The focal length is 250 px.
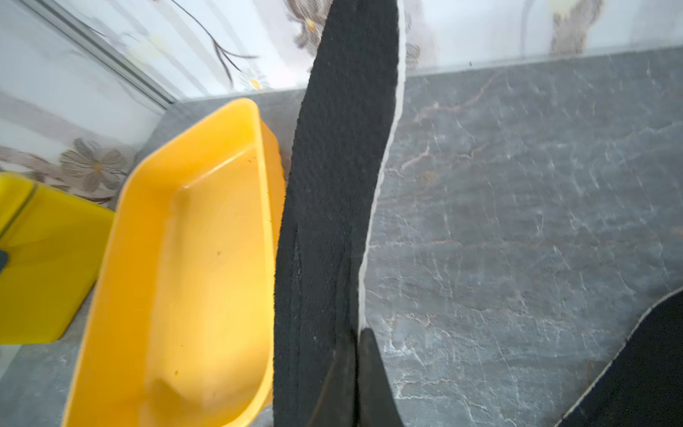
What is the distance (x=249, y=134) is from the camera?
1.277ft

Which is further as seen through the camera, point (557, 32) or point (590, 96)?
point (557, 32)

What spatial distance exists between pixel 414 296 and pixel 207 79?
1.907 feet

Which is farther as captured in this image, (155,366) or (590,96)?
(155,366)

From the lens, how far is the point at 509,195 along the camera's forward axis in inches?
8.91

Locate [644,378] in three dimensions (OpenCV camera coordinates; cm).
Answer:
(18.7, 9.5, 15.0)

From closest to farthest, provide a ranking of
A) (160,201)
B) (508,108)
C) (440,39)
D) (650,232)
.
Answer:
(650,232)
(508,108)
(440,39)
(160,201)

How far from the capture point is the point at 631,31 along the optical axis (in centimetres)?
23.9

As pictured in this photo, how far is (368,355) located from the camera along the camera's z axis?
0.268 ft

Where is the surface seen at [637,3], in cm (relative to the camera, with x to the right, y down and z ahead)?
(29.3, -19.4, 22.7)

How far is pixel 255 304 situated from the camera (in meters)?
0.297

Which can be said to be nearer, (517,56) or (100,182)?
(517,56)

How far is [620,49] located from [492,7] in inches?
5.19

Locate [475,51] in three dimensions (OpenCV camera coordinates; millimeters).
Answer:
(175, -197, 313)

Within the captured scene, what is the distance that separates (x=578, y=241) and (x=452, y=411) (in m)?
0.157

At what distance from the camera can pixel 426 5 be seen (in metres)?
0.292

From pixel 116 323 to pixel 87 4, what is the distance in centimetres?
53.5

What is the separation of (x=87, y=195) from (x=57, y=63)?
24.6 centimetres

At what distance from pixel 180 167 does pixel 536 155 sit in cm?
47.8

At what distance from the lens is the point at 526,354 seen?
0.601 feet

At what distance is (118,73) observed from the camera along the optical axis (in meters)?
0.584

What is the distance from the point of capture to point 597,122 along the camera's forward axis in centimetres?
21.6

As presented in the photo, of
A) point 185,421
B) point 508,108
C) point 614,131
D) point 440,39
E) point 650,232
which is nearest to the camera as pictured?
point 650,232
